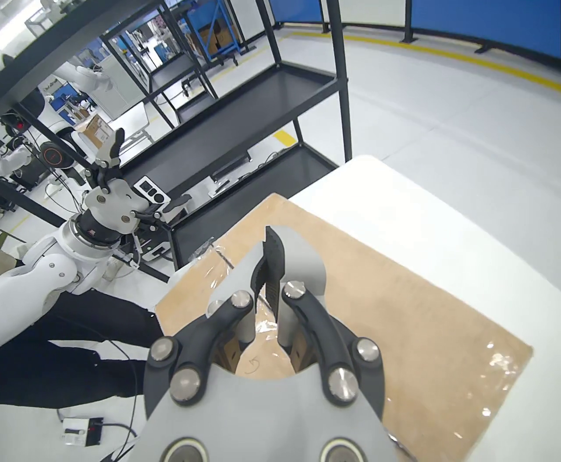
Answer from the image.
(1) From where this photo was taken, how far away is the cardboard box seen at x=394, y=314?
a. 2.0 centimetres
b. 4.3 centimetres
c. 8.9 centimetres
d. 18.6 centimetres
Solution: d
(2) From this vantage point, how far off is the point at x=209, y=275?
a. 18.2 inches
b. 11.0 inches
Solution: b
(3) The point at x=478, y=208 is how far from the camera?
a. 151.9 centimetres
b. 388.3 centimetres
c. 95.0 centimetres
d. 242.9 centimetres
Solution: c
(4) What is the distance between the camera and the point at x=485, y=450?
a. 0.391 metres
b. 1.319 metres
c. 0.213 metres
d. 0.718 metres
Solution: c
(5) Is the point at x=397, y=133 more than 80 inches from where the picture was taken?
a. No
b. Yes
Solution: a
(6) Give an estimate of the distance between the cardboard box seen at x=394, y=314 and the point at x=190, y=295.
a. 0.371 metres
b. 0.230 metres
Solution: b
